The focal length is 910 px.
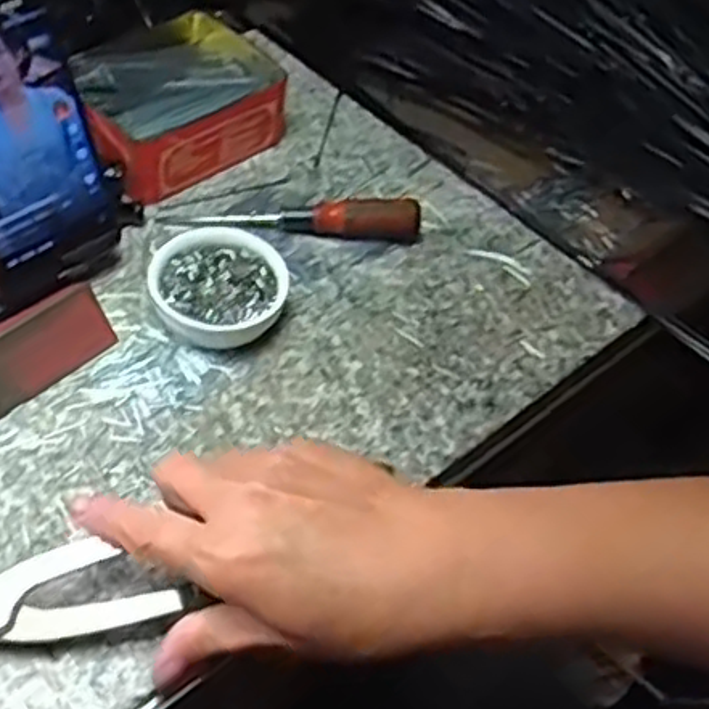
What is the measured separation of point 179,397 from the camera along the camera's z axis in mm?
456

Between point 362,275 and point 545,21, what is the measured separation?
0.827 ft

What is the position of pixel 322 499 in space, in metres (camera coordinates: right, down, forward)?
(-0.013, 0.054, 0.348)

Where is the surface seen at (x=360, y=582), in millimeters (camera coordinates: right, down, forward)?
(1, 81, 337)

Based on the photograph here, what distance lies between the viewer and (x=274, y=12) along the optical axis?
0.77 m

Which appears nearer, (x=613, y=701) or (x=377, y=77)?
(x=613, y=701)

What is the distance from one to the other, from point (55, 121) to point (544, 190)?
342 mm

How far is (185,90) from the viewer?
1.883 ft

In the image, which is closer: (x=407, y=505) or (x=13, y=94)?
(x=407, y=505)

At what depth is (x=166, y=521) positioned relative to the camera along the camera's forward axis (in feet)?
1.15

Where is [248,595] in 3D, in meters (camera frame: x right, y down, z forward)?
(-0.040, 0.087, 0.335)

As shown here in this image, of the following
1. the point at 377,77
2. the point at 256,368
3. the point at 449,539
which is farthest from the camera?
the point at 377,77

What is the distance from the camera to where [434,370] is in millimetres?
496

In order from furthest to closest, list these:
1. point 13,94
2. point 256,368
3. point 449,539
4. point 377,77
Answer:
point 377,77 > point 256,368 > point 13,94 > point 449,539

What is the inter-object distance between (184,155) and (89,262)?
0.10 meters

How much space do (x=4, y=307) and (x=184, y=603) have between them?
0.19 m

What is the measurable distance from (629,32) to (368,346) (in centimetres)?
29.9

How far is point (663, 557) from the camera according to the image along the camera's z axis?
0.34 metres

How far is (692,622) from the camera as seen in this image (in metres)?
0.35

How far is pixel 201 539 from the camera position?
0.34m

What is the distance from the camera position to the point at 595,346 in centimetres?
52.6

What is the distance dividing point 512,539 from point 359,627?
0.06 meters

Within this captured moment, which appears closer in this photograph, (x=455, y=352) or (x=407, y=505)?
(x=407, y=505)
